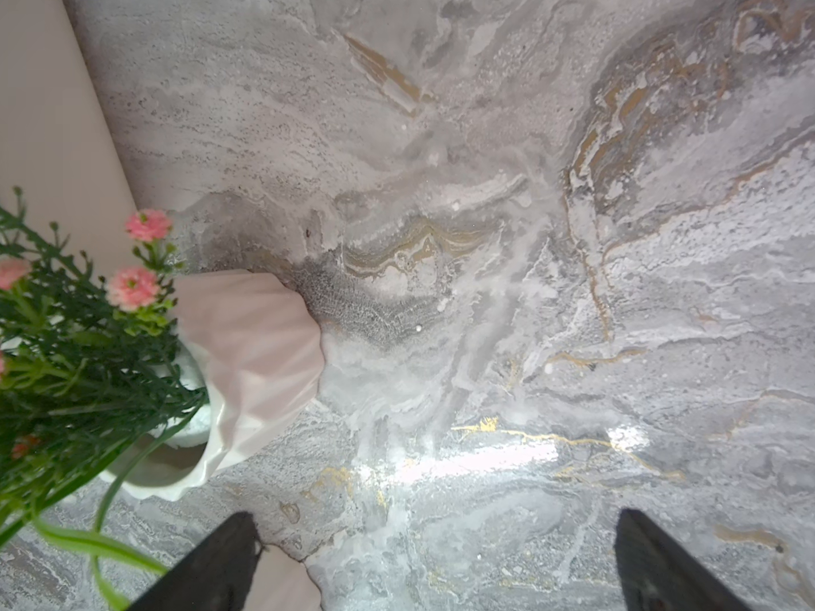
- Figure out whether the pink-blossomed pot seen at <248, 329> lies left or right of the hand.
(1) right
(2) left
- (2) left
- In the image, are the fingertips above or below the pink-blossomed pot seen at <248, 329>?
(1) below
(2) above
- (1) below
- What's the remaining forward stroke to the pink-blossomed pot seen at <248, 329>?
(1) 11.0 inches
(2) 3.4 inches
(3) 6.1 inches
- (2) 3.4 inches
